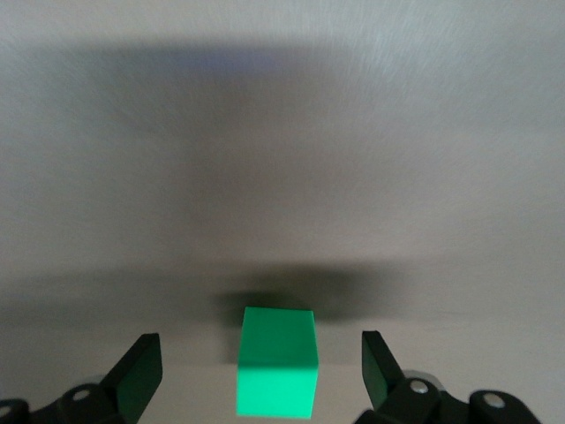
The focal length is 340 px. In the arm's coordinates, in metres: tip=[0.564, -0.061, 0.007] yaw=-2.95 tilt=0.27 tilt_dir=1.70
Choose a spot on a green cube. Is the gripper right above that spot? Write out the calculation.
Green cube: at (277, 364)
Spot straight below the gripper: (262, 337)
Gap right in the image ≈ 0.007 m
Gap up in the image ≈ 0.006 m (as if seen from straight overhead; perspective puts the point's pixel below the landing spot)
Image right, in the arm's axes = (cos(yaw), sin(yaw)) = (cos(-2.95), sin(-2.95)) = (-0.982, -0.190)
Image up, in the arm's axes = (-sin(yaw), cos(yaw)) = (0.190, -0.982)
Move = gap right × image right + gap up × image up = 0.007 × (-0.982, -0.190) + 0.006 × (0.190, -0.982) = (-0.006, -0.007) m
Target = tip + move = (0.564, -0.061) + (-0.006, -0.007) = (0.558, -0.068) m
Length of the move = √((-0.006)² + (-0.007)²) = 0.009 m
Lined up (within 0.02 m)? 0.009 < 0.02, so yes
